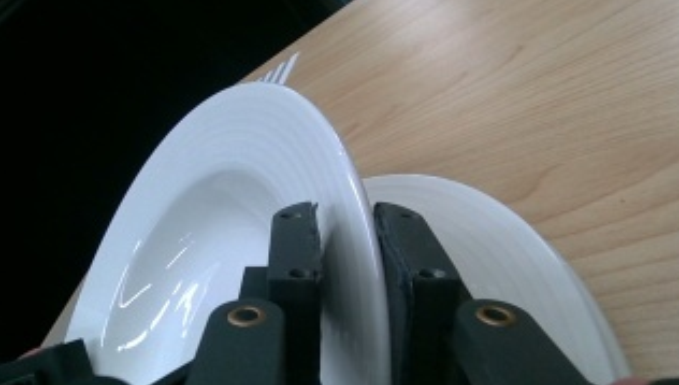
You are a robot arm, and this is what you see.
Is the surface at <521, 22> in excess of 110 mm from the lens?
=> Yes
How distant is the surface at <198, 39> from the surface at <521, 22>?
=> It's about 1301 mm.
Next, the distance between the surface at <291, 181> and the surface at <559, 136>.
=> ~130 mm
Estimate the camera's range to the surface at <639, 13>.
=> Roughly 224 mm.
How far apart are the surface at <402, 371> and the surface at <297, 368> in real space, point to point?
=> Approximately 18 mm.
